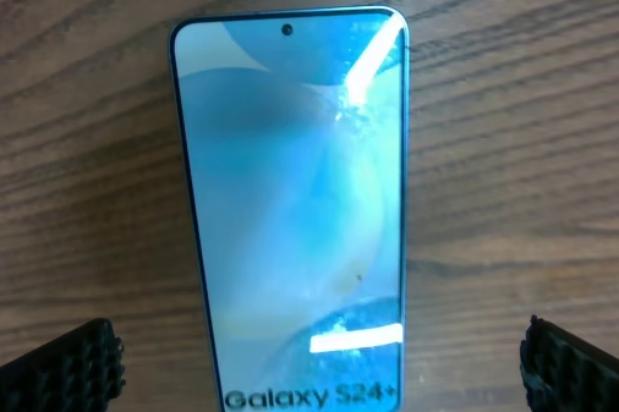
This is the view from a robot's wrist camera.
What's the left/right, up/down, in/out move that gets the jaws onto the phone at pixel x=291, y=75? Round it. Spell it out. left one centimetre / up five centimetres / forward six centimetres
